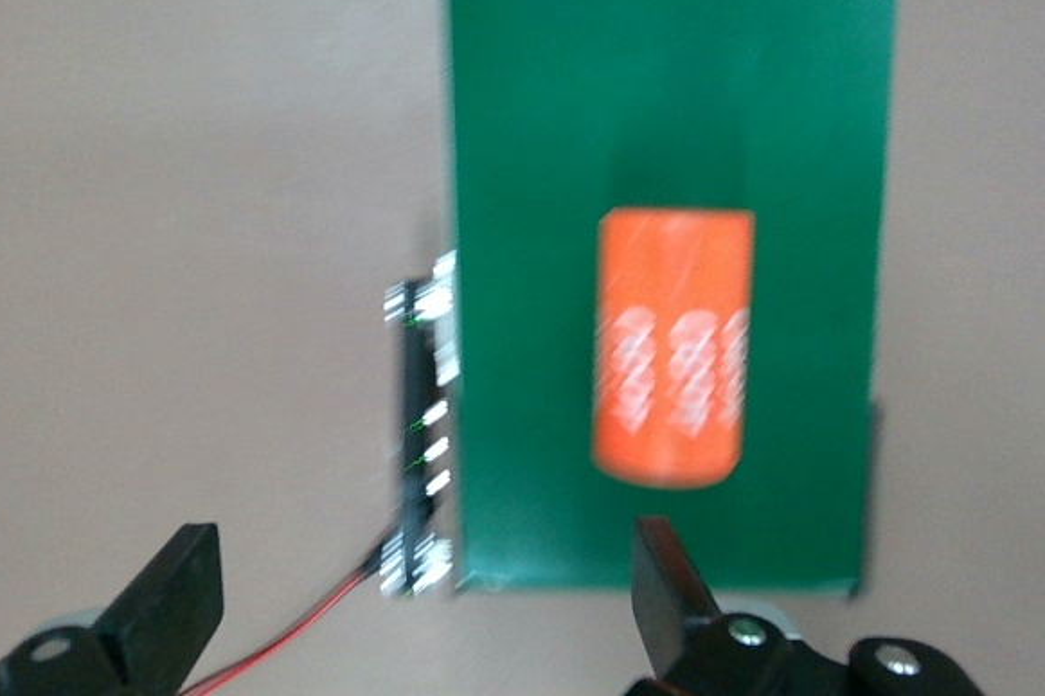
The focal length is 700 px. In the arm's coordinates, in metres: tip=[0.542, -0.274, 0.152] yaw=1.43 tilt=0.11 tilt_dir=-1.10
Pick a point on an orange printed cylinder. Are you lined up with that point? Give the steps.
Orange printed cylinder: pixel (671, 367)
Going straight down, the gripper lands at: (468, 406)
Gap right in the picture ≈ 0.065 m
Gap up in the picture ≈ 0.025 m
Picture right, in the arm's axes = (cos(yaw), sin(yaw)) = (cos(1.43), sin(1.43)) = (0.140, 0.990)
Picture up, in the arm's axes = (-sin(yaw), cos(yaw)) = (-0.990, 0.140)
Move = gap right × picture right + gap up × picture up = 0.065 × (0.140, 0.990) + 0.025 × (-0.990, 0.140) = (-0.016, 0.068) m
New position = tip + move = (0.542, -0.274) + (-0.016, 0.068) = (0.526, -0.206) m
Distance to move = √((-0.016)² + 0.068²) = 0.070 m
Lined up (within 0.02 m)? 0.070 ≥ 0.02, so no
